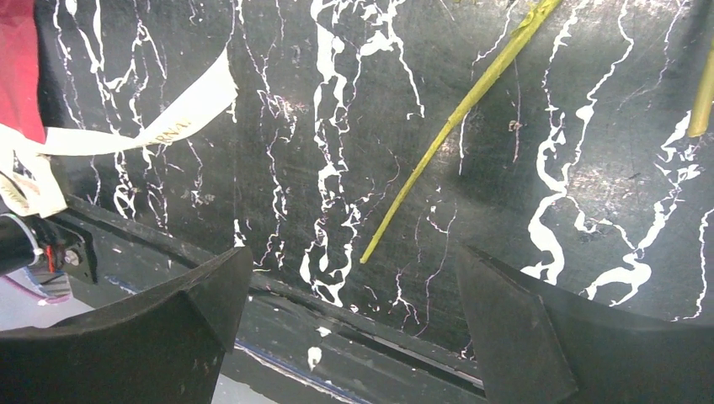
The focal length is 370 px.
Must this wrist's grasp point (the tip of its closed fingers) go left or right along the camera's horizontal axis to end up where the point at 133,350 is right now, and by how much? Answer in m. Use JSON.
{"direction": "left", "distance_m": 0.036}

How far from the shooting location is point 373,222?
0.804ft

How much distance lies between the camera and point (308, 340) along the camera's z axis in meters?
0.318

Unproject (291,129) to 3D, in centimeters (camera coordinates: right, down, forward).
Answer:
(-4.4, -5.1, 24.3)

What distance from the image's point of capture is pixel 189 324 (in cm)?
9.4

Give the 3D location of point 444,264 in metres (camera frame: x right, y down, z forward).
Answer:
(0.057, 0.038, 0.236)

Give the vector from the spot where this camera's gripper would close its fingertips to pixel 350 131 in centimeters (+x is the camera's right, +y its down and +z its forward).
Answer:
(0.4, -6.4, 7.8)

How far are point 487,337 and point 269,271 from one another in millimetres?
220

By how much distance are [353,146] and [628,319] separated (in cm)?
18.0

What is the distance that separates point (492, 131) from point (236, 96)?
168 mm

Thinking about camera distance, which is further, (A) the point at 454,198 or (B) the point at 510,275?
(A) the point at 454,198

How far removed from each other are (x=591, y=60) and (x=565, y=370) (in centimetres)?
15.4

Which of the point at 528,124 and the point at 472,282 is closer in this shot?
the point at 472,282

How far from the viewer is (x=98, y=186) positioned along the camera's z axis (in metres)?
0.350

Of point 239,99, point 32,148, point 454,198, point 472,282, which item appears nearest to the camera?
point 472,282

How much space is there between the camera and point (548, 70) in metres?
0.175

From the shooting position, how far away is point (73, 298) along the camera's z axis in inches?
18.03

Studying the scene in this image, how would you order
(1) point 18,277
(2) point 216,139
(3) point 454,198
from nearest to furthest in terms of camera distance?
(3) point 454,198
(2) point 216,139
(1) point 18,277

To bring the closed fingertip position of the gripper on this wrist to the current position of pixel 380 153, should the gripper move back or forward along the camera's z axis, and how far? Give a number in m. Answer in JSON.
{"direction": "forward", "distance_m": 0.075}

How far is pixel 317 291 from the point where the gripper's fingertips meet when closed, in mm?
150

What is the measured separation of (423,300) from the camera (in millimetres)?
253

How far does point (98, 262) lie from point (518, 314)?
0.461m

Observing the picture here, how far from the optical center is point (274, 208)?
27.4 cm

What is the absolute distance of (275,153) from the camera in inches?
10.03

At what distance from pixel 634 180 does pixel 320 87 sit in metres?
0.176

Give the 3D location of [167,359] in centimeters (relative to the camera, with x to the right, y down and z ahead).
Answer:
(-4.3, 3.5, 8.2)

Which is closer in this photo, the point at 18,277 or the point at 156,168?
the point at 156,168
